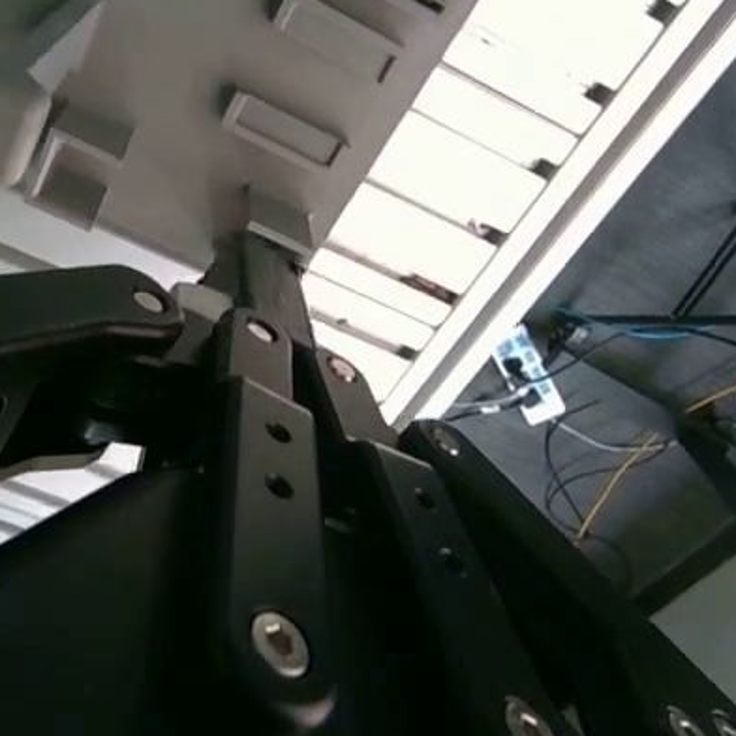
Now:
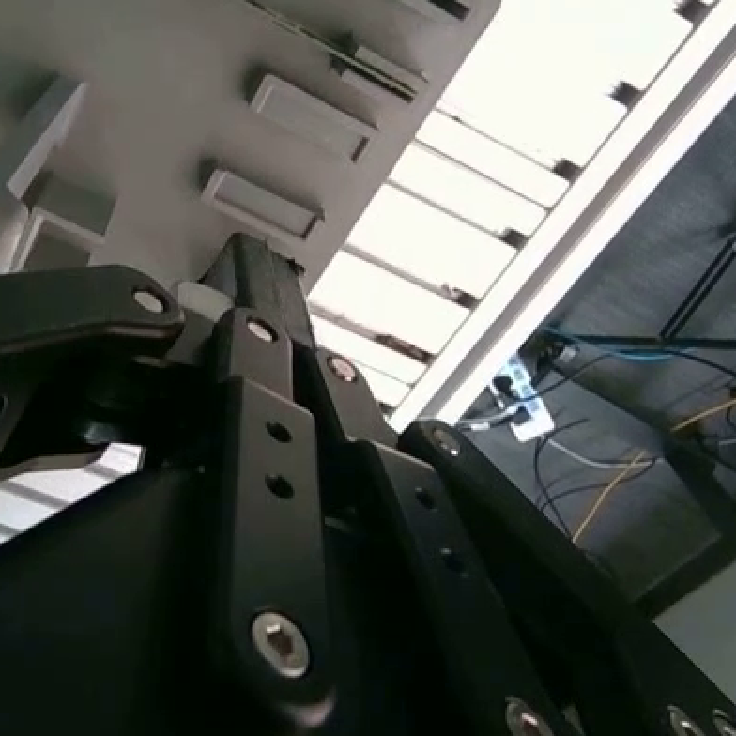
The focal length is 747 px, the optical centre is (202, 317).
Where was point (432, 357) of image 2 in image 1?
[457, 299]
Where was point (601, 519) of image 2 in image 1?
[613, 503]
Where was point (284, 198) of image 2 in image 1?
[308, 123]
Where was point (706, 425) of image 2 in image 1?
[720, 407]
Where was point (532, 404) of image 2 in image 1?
[543, 386]
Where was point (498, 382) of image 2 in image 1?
[508, 364]
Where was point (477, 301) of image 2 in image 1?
[504, 237]
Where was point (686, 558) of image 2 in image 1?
[699, 543]
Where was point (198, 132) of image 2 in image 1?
[218, 54]
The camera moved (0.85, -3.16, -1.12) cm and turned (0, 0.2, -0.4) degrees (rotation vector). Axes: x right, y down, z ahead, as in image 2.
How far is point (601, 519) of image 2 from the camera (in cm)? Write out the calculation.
Match in image 1: (613, 503)
Lens distortion: small
Corrected for the turn = (613, 503) rotated by (0, -0.2, 0.4) degrees = (608, 505)
Parallax in y = 505 − 519 = -14 px
Pixels from centre = 505 − 317 = 188 px
Depth = (focal length × move down − pixels from centre × move ahead) / parallax = (747 × (-3.16) − 188 × (-1.12)) / (-14) = (-2360.52 − (-210.56)) / (-14) = -2149.96 / (-14) = 153.6 cm
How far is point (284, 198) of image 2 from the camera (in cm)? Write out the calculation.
Match in image 1: (308, 123)
Lens distortion: small
Corrected for the turn = (308, 123) rotated by (0, -0.2, 0.4) degrees = (307, 124)
Parallax in y = 124 − 198 = -74 px
Pixels from centre = 124 − 317 = -193 px
Depth = (focal length × move down − pixels from centre × move ahead) / parallax = (747 × (-3.16) − (-193) × (-1.12)) / (-74) = (-2360.52 − 216.16) / (-74) = -2576.68 / (-74) = 34.8 cm
